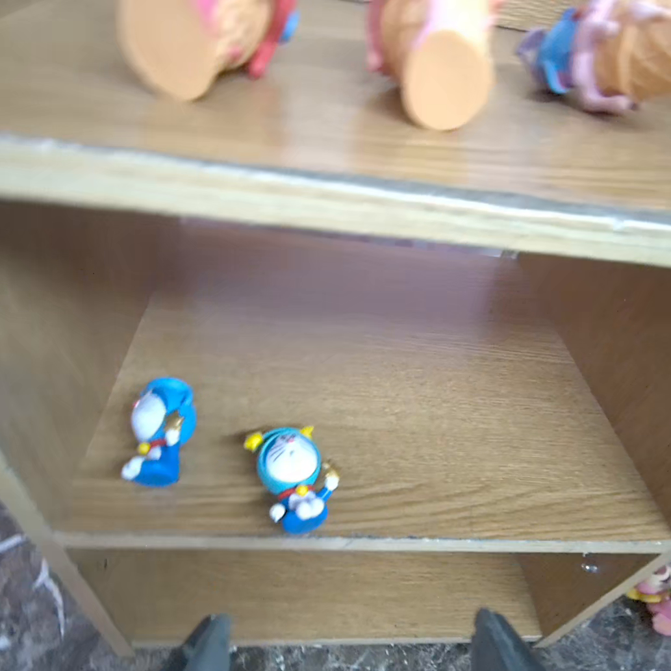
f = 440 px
Q1. how far to the blue-white toy at (x=162, y=417) from the fingertips
A1. 0.142 meters.

